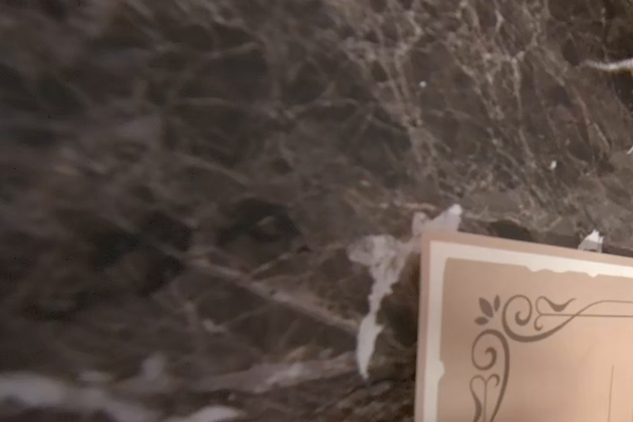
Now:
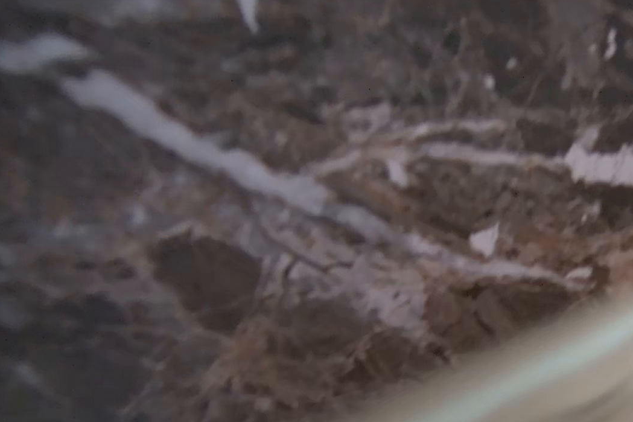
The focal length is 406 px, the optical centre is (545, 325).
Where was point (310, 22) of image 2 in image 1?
[404, 365]
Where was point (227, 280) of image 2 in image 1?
out of view
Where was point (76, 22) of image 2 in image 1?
[235, 394]
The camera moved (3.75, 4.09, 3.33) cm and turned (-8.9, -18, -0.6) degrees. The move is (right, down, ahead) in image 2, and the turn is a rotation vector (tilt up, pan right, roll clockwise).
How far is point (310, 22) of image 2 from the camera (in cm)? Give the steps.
Match in image 1: (404, 365)
Lens distortion: small, but non-square pixels can throw off triangulation
Estimated depth ≈ 6.8 cm
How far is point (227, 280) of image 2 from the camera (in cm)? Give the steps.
Match in image 1: out of view, so can't triangulate
Estimated depth ≈ 7.4 cm
